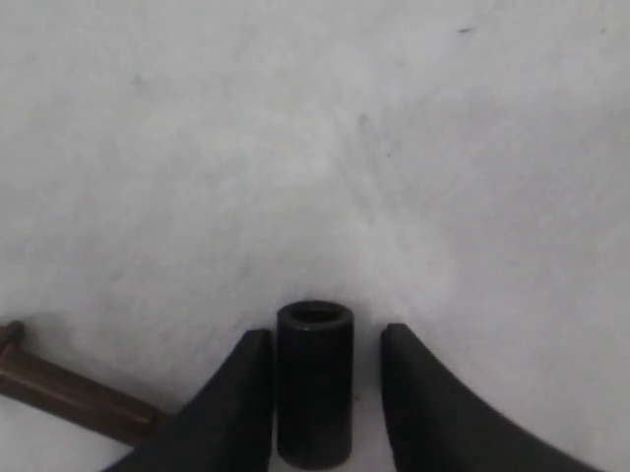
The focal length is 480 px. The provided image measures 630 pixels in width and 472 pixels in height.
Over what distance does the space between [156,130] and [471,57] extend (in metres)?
0.074

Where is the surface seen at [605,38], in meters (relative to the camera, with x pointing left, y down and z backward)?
(-0.066, -0.041, -0.114)

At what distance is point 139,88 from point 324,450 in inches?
3.47

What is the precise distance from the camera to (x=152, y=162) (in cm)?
11.0

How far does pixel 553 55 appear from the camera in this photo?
114 millimetres

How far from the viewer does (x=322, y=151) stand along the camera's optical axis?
0.371 feet

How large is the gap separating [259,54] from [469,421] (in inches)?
3.32

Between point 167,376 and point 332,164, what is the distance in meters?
0.065

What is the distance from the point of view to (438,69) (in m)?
0.112

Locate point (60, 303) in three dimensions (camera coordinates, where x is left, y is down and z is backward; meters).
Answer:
(0.061, 0.020, -0.114)

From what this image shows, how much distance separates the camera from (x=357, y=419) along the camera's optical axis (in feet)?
0.398

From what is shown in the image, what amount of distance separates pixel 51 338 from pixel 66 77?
0.060 m

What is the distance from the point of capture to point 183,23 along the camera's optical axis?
4.18 inches

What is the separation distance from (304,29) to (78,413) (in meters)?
0.099

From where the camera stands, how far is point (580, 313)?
0.411 ft

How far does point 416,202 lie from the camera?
0.383 feet

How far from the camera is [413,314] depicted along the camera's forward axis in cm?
12.2

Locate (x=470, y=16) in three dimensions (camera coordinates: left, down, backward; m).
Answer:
(-0.034, -0.045, -0.111)
